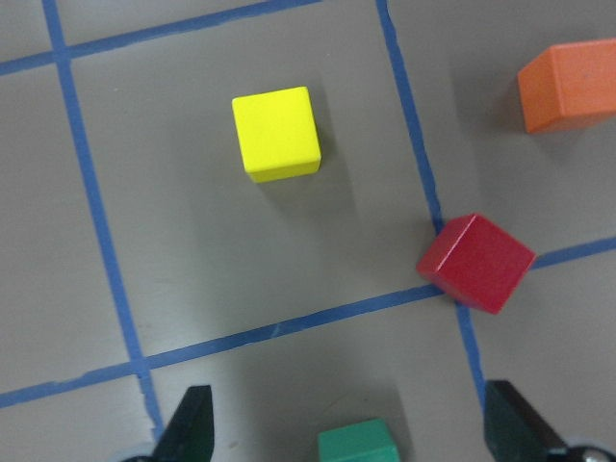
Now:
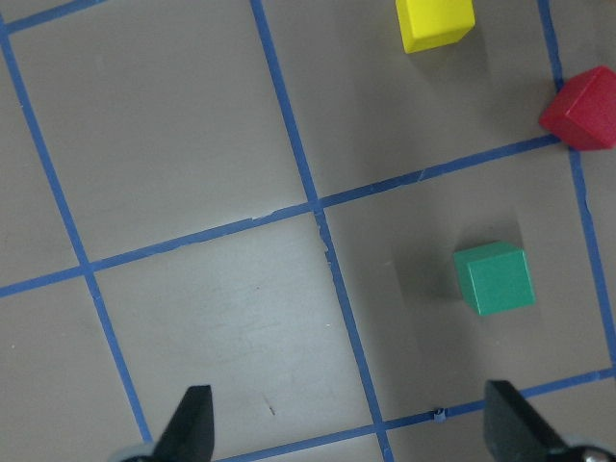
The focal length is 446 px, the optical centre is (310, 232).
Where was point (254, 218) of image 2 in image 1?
[58, 382]
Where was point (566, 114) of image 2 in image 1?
[437, 269]
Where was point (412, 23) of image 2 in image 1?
[244, 157]
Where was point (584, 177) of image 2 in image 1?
[476, 337]
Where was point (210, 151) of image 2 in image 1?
[6, 293]
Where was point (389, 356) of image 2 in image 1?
out of view
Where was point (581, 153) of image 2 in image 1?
[470, 309]
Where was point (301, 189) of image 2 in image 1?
[122, 344]
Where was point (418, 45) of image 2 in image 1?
[262, 176]
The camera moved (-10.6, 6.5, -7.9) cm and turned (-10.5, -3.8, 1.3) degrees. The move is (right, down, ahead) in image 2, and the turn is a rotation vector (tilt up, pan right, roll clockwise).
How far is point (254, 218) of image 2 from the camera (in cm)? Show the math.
Match in image 1: (58, 382)
Lens distortion: small
Corrected for the turn = (58, 382) rotated by (10.5, 3.8, -1.3) degrees = (108, 297)
Parallax in x = 108 − 254 = -146 px
Pixels from centre = 108 − 310 = -202 px
Depth = (focal length × move right − pixels from centre × move ahead) ÷ parallax = (446 × (-10.6) − (-202) × (-7.9)) ÷ (-146) = (-4727.6 − 1595.8) ÷ (-146) = -6323.4 ÷ (-146) = 43.3 cm
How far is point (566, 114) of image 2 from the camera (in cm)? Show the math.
Match in image 1: (437, 269)
Lens distortion: small
Corrected for the turn = (437, 269) rotated by (10.5, 3.8, -1.3) degrees = (470, 184)
Parallax in x = 470 − 566 = -96 px
Pixels from centre = 470 − 310 = 160 px
Depth = (focal length × move right − pixels from centre × move ahead) ÷ parallax = (446 × (-10.6) − 160 × (-7.9)) ÷ (-96) = (-4727.6 − (-1264)) ÷ (-96) = -3463.6 ÷ (-96) = 36.1 cm
